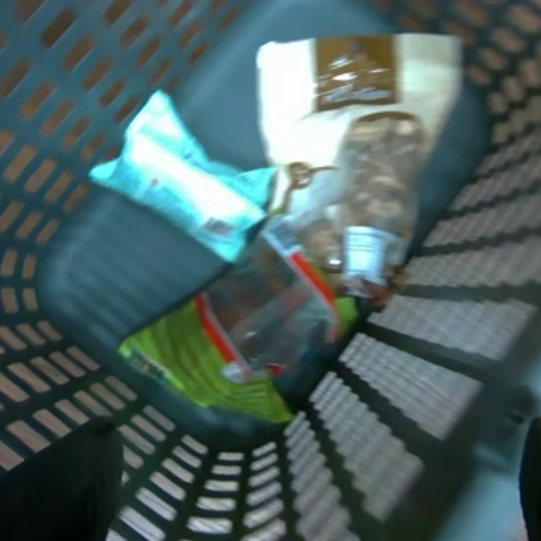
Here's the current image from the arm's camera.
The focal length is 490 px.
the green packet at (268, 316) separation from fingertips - 24.2 centimeters
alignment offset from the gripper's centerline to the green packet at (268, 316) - left by 3.2 centimeters / down by 10.2 centimeters
